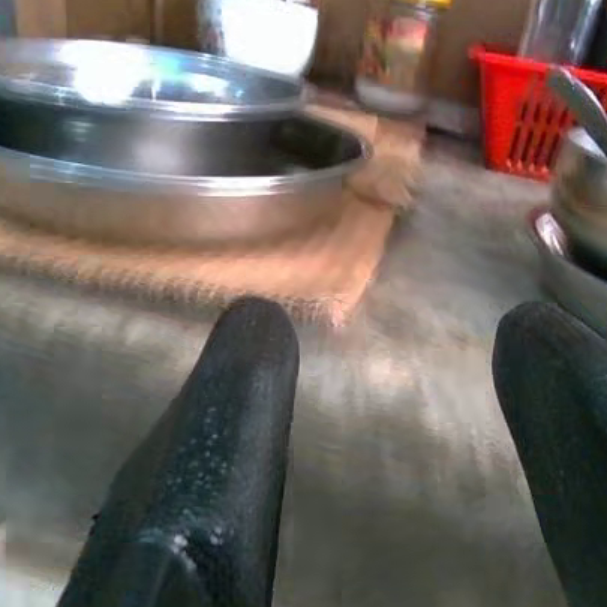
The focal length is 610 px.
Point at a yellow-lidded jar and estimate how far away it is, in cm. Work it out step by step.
Location: (393, 72)
Opposite edges: (365, 38), (432, 52)
Apparent size = sqrt((432 - 365)^2 + (52 - 38)^2) = 68 px
Real size ≈ 6.5 cm
Depth = focal length * real size / apparent size = 610 * 6.5 / 68 = 58.3 cm
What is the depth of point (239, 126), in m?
0.235
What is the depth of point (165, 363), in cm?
17.3
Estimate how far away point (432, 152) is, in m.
0.480
